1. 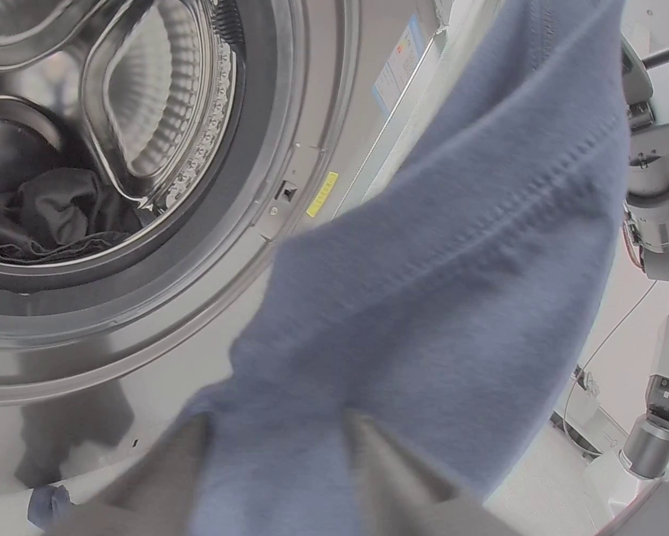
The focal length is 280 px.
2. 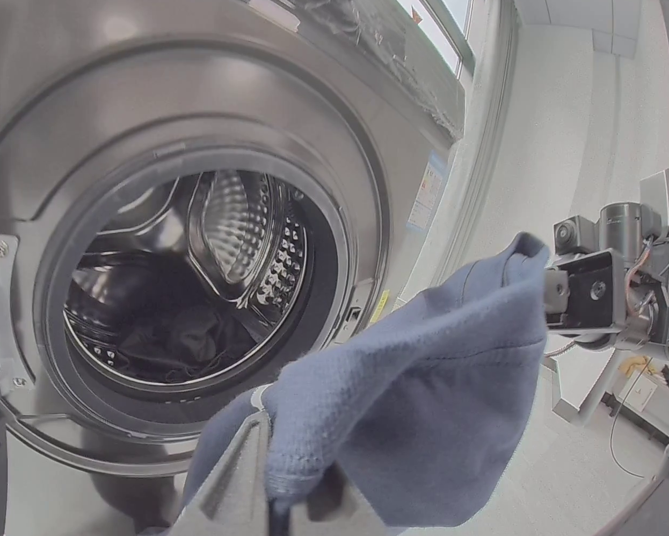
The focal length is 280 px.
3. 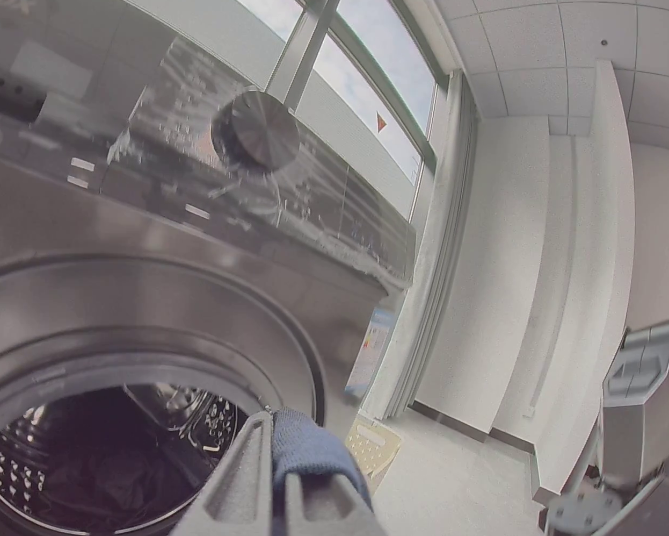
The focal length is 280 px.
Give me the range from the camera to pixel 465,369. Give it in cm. 208.8
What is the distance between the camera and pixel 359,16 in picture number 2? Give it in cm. 19.6
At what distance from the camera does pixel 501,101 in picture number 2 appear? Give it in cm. 185.0
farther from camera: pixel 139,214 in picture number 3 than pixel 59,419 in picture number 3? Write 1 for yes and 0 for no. 0
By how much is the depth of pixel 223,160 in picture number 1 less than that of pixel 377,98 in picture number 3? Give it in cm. 136.2
